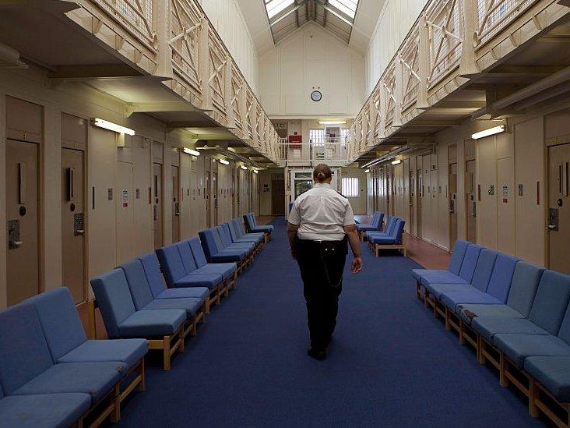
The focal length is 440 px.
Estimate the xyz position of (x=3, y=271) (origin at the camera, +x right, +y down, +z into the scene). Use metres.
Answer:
(-2.50, 0.51, 4.11)

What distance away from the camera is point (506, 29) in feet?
13.0

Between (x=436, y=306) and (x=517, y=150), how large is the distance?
302 centimetres

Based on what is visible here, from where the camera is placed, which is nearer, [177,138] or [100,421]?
[100,421]

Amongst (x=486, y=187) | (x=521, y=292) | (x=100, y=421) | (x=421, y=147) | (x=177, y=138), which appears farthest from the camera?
(x=421, y=147)

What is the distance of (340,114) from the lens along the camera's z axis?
23.9 metres

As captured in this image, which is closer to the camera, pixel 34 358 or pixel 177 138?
pixel 34 358

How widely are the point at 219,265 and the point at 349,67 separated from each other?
20.0 meters

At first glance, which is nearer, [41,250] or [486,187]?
[41,250]

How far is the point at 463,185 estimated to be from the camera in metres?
8.77

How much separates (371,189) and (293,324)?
20100mm

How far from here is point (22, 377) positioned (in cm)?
256

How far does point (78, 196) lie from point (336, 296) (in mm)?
3523

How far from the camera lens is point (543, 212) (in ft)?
18.6

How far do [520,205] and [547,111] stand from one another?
58.8 inches

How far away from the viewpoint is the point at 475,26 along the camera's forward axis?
4.66 metres

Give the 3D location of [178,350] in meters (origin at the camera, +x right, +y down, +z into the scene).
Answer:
(-0.95, 1.22, 4.04)

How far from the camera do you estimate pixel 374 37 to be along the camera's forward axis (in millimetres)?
19441

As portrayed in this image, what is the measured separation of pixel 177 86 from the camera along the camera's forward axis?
5600 mm

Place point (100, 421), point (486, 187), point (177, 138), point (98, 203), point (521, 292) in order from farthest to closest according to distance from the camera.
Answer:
1. point (177, 138)
2. point (486, 187)
3. point (98, 203)
4. point (521, 292)
5. point (100, 421)

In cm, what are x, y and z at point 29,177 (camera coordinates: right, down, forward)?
(-257, -37, 464)

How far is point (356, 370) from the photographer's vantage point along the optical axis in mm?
3515

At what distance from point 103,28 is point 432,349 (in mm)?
3917
